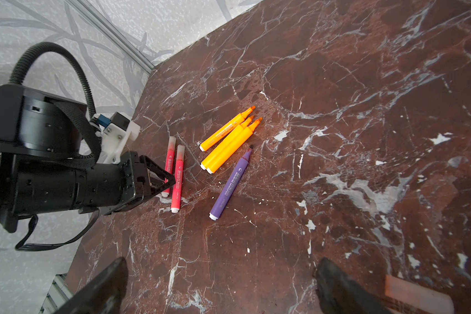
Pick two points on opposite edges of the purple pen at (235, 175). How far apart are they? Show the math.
Actual size ≈ 12.2 cm
Edge pixels: (212, 219), (252, 145)
Apparent size = √((252 - 212)² + (219 - 145)²) = 84 px
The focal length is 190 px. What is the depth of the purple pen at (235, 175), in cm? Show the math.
Distance = focal length × actual size / apparent size = 190 × 12.2 / 84 = 27.6 cm
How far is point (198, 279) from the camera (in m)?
0.27
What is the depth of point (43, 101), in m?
0.17
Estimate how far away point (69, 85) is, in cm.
57.8
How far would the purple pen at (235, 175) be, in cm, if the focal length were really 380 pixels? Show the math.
Distance = focal length × actual size / apparent size = 380 × 12.2 / 84 = 55.2 cm
